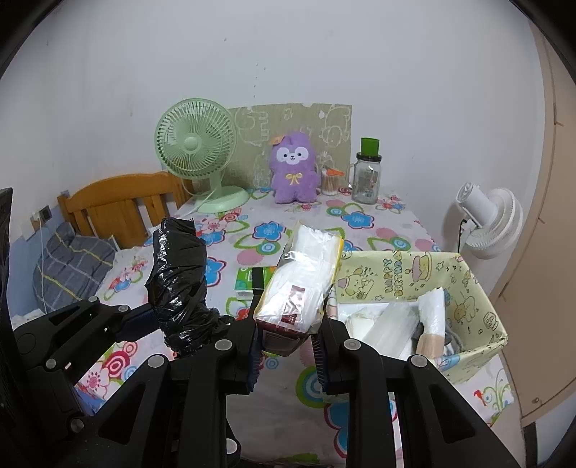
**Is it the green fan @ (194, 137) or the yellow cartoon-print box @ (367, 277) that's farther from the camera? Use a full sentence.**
Checking the green fan @ (194, 137) against the yellow cartoon-print box @ (367, 277), the farther from the camera turns out to be the green fan.

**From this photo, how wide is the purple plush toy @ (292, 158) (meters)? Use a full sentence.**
The width across the purple plush toy @ (292, 158) works out to 0.123 meters.

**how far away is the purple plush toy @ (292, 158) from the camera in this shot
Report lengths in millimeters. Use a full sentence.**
In camera coordinates, the purple plush toy @ (292, 158) has a depth of 590 millimeters.

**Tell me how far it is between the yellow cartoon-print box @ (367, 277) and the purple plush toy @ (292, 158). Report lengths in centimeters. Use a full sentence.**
Between the yellow cartoon-print box @ (367, 277) and the purple plush toy @ (292, 158), the distance is 43.8 centimeters.

